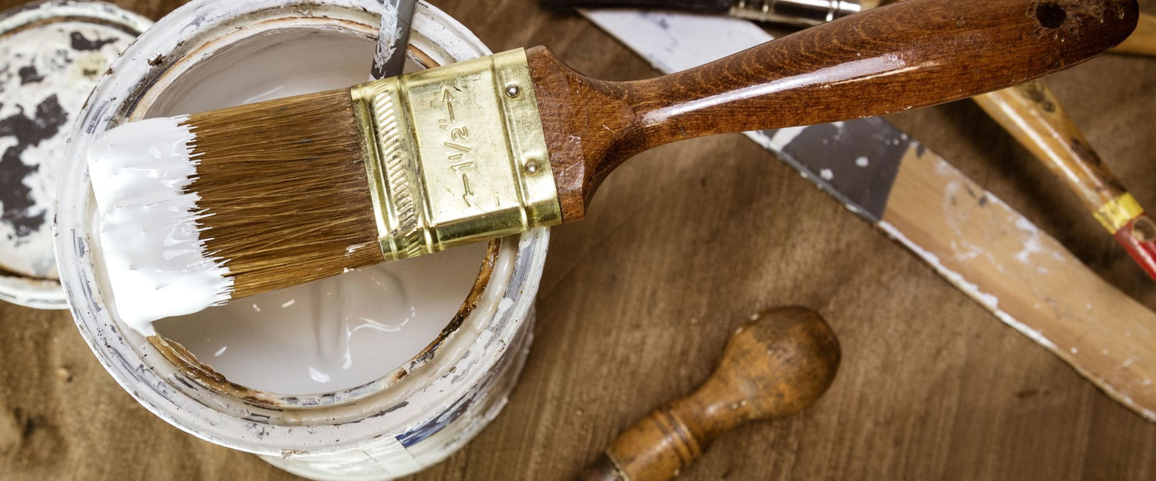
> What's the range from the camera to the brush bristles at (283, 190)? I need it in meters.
0.215
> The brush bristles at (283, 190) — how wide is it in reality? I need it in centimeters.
3.9
